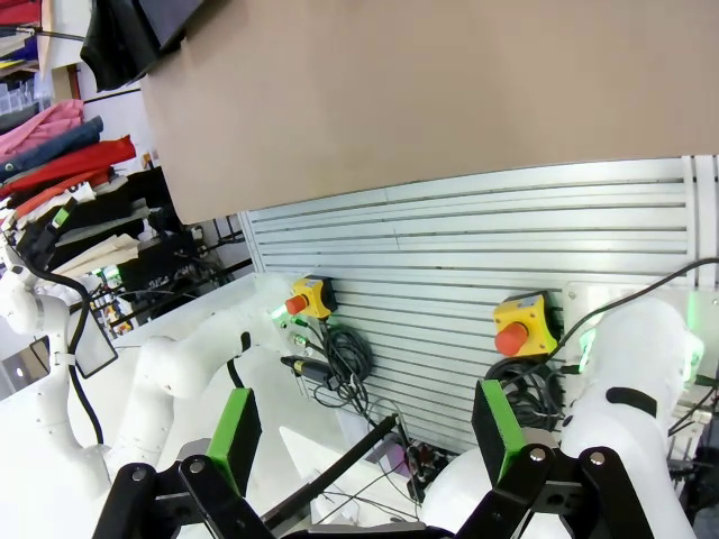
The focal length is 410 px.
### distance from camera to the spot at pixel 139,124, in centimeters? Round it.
Looks like 326 cm.

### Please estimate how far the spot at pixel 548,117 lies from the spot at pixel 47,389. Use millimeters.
1033 mm

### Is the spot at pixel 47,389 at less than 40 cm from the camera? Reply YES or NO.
NO.

